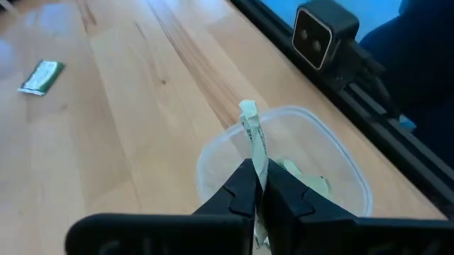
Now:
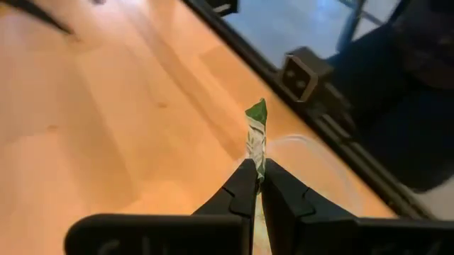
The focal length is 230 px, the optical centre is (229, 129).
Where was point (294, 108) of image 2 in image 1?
[312, 79]
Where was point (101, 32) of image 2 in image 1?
[115, 12]
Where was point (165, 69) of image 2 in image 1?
[171, 43]
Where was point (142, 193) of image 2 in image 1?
[134, 173]
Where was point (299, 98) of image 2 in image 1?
[318, 64]
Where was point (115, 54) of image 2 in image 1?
[125, 32]
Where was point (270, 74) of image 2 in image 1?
[285, 38]
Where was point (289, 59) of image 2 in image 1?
[301, 12]
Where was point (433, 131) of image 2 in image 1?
out of view
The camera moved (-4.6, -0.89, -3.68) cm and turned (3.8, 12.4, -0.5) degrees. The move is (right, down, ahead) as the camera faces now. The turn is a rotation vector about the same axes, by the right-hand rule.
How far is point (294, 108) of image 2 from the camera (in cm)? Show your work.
In image 1: (312, 79)
Lens distortion: small
Corrected for the turn = (312, 79) rotated by (-3.8, -12.4, 0.5) degrees = (259, 97)
Disparity in x = 259 - 294 = -35 px
Pixels from centre = 259 - 229 = 30 px
Depth = (focal length * move right - pixels from centre * move ahead) / disparity = (230 * (-4.6) - 30 * (-3.68)) / (-35) = (-1058 - (-110.4)) / (-35) = -947.6 / (-35) = 27.1 cm
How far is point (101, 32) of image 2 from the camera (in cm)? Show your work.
In image 1: (115, 12)
Lens distortion: small
Corrected for the turn = (115, 12) rotated by (-3.8, -12.4, 0.5) degrees = (51, 14)
Disparity in x = 51 - 101 = -50 px
Pixels from centre = 51 - 229 = -178 px
Depth = (focal length * move right - pixels from centre * move ahead) / disparity = (230 * (-4.6) - (-178) * (-3.68)) / (-50) = (-1058 - 655.04) / (-50) = -1713.04 / (-50) = 34.3 cm
